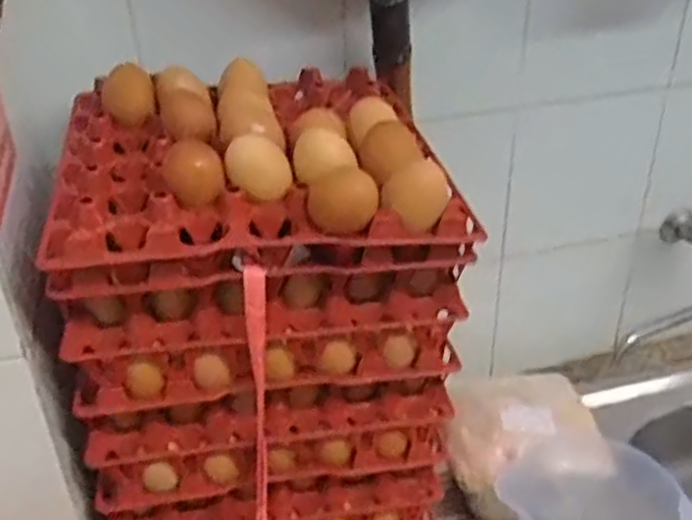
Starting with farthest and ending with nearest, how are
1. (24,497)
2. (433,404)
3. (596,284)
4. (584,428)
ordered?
1. (596,284)
2. (584,428)
3. (433,404)
4. (24,497)

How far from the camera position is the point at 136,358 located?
20.27 inches

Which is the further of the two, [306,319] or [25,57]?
[25,57]

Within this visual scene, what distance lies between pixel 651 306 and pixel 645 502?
1.162ft

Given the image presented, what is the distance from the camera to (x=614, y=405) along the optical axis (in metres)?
1.049

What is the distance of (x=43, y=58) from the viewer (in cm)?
63.5

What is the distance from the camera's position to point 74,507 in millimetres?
563

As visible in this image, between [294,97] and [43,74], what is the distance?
0.221 meters

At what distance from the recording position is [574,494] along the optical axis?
2.556 feet

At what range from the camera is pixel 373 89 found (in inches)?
27.52

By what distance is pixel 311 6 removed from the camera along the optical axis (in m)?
0.711

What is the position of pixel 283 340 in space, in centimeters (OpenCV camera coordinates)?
(-4.5, 5.8, 52.7)

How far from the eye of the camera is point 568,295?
3.445ft

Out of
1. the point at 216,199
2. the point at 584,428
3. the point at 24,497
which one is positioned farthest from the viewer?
the point at 584,428

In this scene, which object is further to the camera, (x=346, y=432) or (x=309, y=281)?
(x=346, y=432)

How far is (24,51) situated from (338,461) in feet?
1.427

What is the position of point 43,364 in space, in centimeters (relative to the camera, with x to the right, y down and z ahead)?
(-20.6, 7.1, 50.0)

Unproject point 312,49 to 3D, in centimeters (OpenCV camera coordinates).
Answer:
(-3.5, -22.0, 76.8)

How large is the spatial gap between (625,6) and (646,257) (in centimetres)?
33.2

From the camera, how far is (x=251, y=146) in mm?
498

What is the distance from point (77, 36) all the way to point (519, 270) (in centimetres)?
64.5

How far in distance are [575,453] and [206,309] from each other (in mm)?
477

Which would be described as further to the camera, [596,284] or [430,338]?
[596,284]
